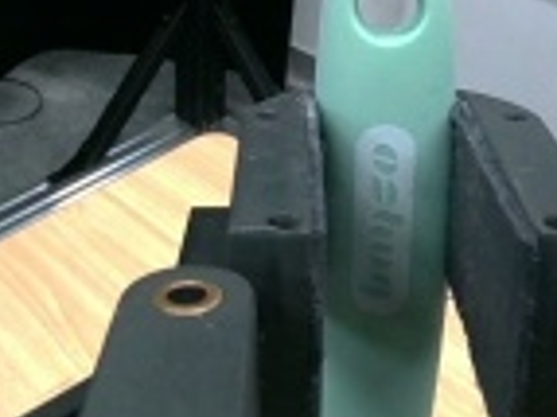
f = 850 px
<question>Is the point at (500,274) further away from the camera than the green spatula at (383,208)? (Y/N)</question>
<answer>N</answer>
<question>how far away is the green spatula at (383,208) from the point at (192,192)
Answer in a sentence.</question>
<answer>The segment joining the point at (192,192) and the green spatula at (383,208) has a length of 626 mm.</answer>
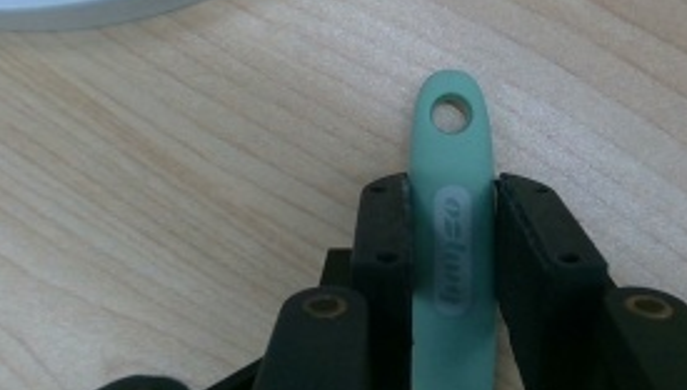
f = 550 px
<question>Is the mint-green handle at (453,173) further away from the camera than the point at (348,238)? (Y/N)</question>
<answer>N</answer>
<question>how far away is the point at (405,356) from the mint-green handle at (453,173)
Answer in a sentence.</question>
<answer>The segment joining the mint-green handle at (453,173) and the point at (405,356) has a length of 31 mm.</answer>
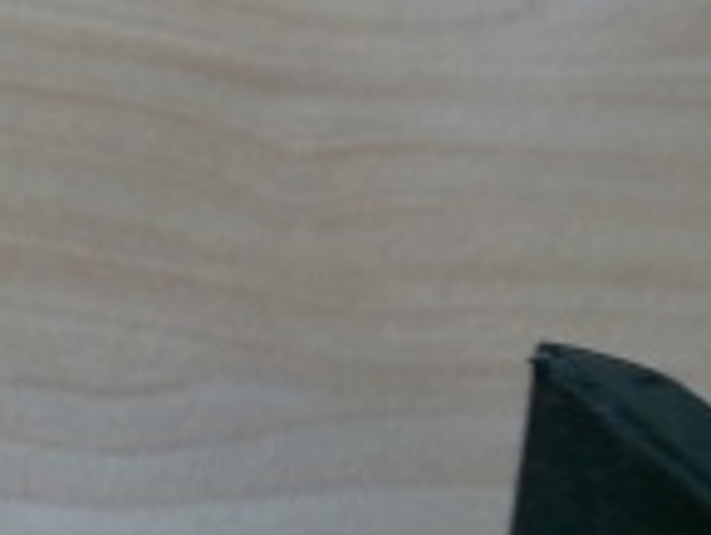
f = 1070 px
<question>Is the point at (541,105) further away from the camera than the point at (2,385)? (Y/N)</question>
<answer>Y</answer>
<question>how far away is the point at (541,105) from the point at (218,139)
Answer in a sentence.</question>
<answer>The segment joining the point at (218,139) and the point at (541,105) has a length of 61 mm.</answer>
